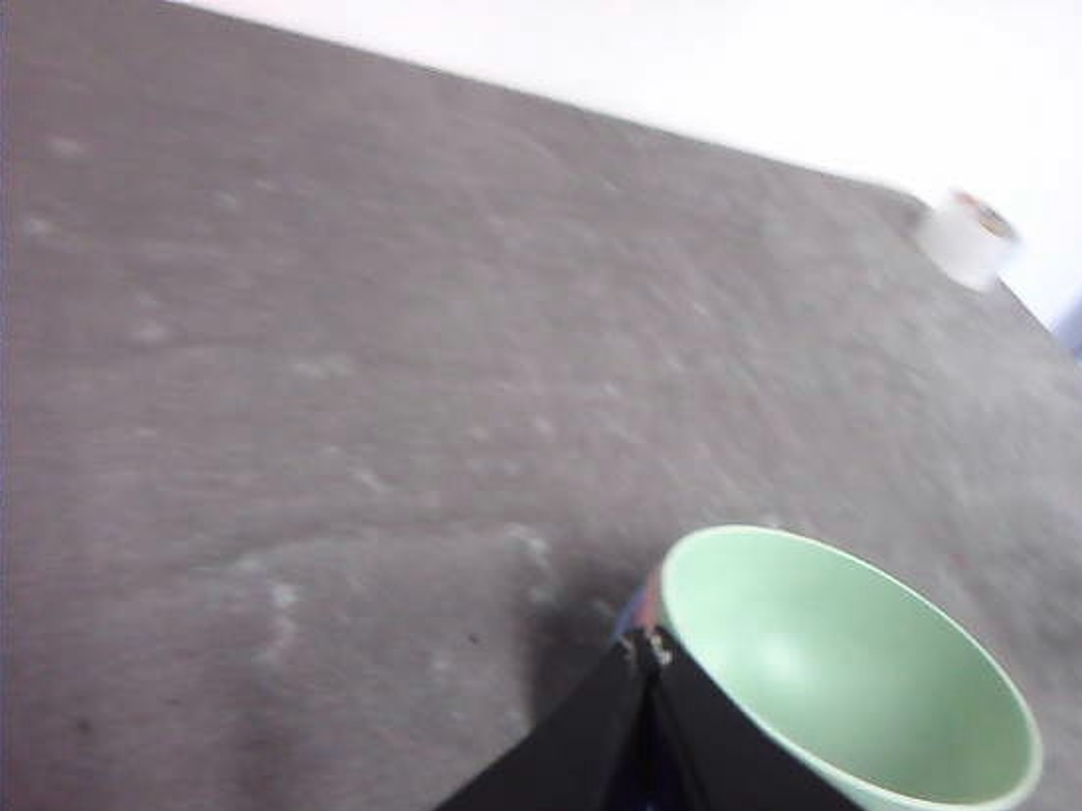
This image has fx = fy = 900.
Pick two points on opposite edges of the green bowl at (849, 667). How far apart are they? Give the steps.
Actual size ≈ 14.6 cm
Edge pixels: (682, 540), (1019, 800)
Apparent size = √((1019 − 682)² + (800 − 540)²) = 426 px
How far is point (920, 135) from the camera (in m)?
1.11
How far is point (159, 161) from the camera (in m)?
0.52
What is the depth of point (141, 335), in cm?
42.5
